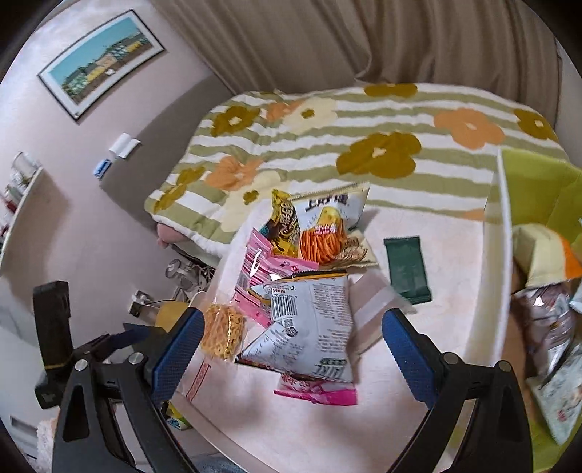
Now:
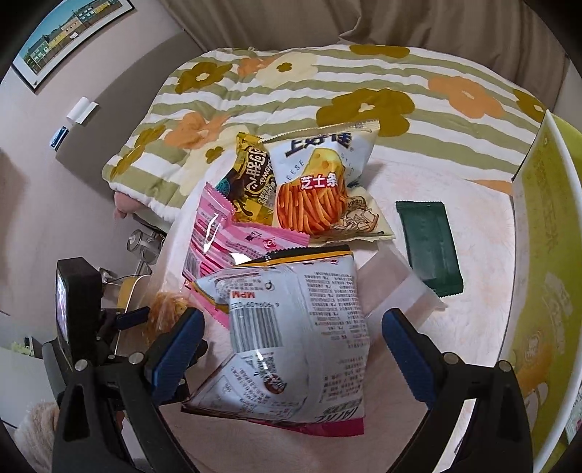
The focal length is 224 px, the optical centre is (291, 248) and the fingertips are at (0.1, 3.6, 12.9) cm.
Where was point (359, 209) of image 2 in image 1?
[353, 246]
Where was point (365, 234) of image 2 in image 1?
[357, 262]
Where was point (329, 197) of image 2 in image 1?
[332, 239]
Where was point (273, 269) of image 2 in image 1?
[295, 281]
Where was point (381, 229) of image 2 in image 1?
[368, 258]
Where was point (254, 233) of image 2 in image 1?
[285, 262]
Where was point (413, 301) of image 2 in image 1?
[385, 304]
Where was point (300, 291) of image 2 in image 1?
[309, 292]
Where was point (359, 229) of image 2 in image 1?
[352, 259]
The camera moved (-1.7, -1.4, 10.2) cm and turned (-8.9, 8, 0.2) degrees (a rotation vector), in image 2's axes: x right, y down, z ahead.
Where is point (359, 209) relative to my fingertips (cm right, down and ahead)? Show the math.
Same point in image 1: (353, 246)
Lens distortion: small
Without the rotation = (353, 246) rotated by (8.9, -8, -0.2) degrees = (321, 211)
Shift in x = 321 − 359 = -38 px
Pixels from centre = 321 − 291 = 30 px
Depth = (focal length × move right − pixels from centre × move ahead) ÷ shift = (224 × (-1.7) − 30 × 10.2) ÷ (-38) = (-380.8 − 306) ÷ (-38) = -686.8 ÷ (-38) = 18.1 cm
Right of the camera ≈ 5.8 cm
Down from the camera ≈ -3.3 cm
From the fingertips = (right, down, depth) − fingertips = (5.8, -3.3, 18.1) − (0.1, 3.6, 12.9) = (5.7, -6.9, 5.2) cm
Between the fingers? no
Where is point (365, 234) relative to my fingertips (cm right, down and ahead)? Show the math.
Same point in image 1: (357, 262)
Lens distortion: small
Without the rotation = (357, 262) rotated by (8.9, -8, -0.2) degrees = (324, 227)
Shift in x = 324 − 365 = -41 px
Pixels from centre = 324 − 291 = 33 px
Depth = (focal length × move right − pixels from centre × move ahead) ÷ shift = (224 × (-1.7) − 33 × 10.2) ÷ (-41) = (-380.8 − 336.6) ÷ (-41) = -717.4 ÷ (-41) = 17.5 cm
Right of the camera ≈ 6.1 cm
Down from the camera ≈ -1.2 cm
From the fingertips = (right, down, depth) − fingertips = (6.1, -1.2, 17.5) − (0.1, 3.6, 12.9) = (6.0, -4.8, 4.6) cm
Between the fingers? no
